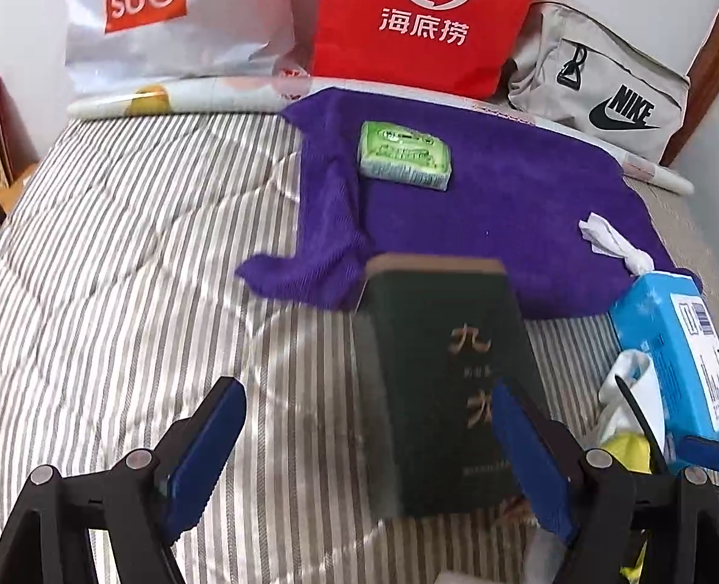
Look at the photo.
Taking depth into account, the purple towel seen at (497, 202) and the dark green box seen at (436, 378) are 22.0 cm apart.
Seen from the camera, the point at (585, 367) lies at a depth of 24.1 cm.
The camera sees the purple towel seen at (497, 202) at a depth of 31.2 cm.
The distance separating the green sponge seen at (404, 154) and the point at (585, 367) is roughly 21.7 cm.
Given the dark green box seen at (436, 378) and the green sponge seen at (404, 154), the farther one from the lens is the green sponge.
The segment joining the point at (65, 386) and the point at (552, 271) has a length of 35.9 cm.
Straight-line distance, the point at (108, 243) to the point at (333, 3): 31.0 cm.
